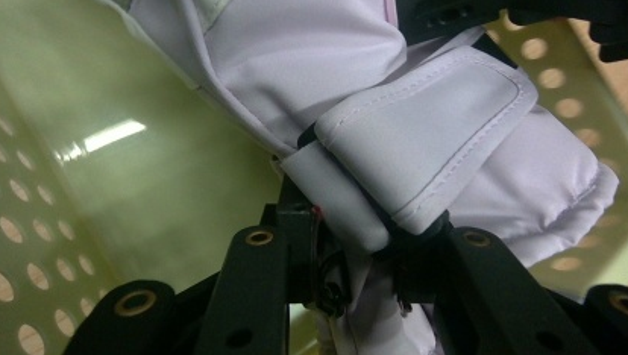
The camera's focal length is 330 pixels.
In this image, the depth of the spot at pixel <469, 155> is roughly 7.5 cm.
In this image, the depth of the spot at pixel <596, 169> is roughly 9.8 cm.
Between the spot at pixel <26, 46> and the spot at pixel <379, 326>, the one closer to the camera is the spot at pixel <379, 326>.
